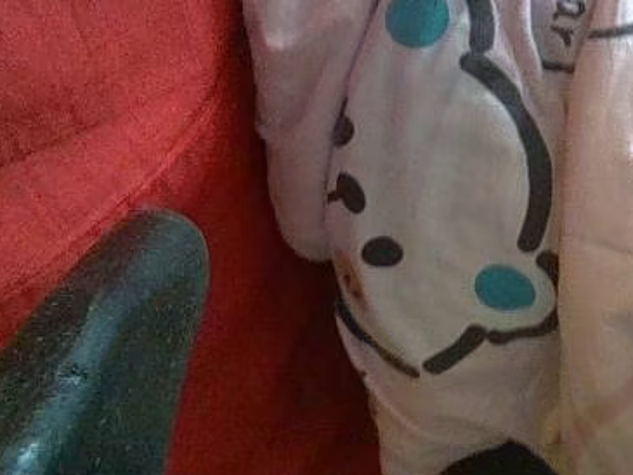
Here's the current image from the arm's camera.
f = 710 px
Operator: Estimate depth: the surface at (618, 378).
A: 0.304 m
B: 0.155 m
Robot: A
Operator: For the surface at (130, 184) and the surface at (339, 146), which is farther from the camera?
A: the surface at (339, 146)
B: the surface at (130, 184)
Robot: A
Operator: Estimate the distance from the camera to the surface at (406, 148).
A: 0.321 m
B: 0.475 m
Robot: A
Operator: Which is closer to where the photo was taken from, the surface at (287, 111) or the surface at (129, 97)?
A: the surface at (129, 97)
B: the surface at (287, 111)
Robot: A
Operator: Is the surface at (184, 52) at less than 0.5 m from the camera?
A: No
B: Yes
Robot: B
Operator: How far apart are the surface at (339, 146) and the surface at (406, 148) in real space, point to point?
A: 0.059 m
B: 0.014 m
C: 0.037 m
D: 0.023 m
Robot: C
